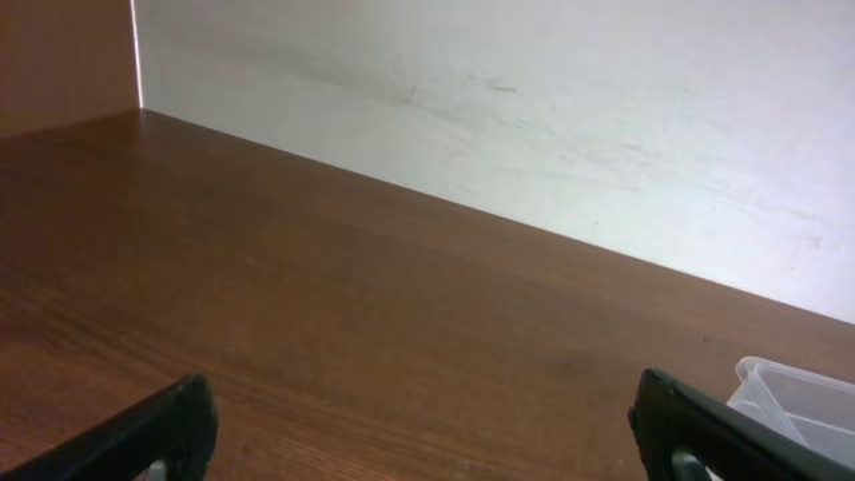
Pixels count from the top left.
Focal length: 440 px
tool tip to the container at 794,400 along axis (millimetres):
139
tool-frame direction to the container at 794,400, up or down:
down
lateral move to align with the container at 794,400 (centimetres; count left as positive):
-24
